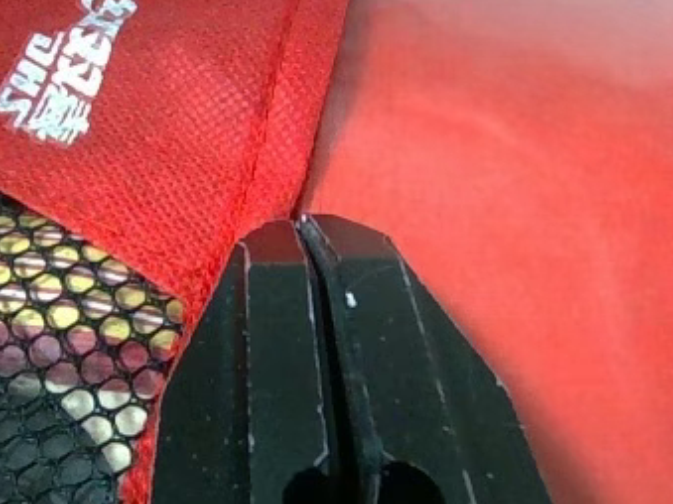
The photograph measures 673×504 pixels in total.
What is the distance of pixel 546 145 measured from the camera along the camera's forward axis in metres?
0.12

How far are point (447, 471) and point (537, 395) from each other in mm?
39

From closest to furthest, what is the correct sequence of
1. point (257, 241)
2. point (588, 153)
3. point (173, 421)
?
1. point (173, 421)
2. point (257, 241)
3. point (588, 153)

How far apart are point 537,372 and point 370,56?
0.06 metres

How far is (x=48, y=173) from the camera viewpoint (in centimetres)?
11.2

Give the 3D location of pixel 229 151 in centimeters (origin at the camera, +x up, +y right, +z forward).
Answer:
(1.5, -1.6, 11.4)

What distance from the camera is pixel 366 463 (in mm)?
65

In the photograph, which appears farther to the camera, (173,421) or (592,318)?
(592,318)

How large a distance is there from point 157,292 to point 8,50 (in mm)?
52

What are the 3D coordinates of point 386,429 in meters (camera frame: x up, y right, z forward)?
(-0.014, 0.004, 0.067)

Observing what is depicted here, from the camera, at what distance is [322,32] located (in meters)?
0.12

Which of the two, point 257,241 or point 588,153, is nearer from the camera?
point 257,241

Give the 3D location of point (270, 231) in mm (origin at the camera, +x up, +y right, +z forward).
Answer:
(3, -8, 96)

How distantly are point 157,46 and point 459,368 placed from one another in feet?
0.25

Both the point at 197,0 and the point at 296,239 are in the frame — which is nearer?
the point at 296,239

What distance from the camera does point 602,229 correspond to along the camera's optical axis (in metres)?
0.12

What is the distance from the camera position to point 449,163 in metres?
0.12

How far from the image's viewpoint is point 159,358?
0.11 meters

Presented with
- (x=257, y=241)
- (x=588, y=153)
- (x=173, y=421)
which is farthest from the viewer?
(x=588, y=153)

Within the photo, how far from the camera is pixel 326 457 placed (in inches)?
2.53

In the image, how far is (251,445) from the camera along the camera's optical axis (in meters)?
0.06

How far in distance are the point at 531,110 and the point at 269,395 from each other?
7.4 cm

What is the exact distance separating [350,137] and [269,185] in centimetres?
1.6
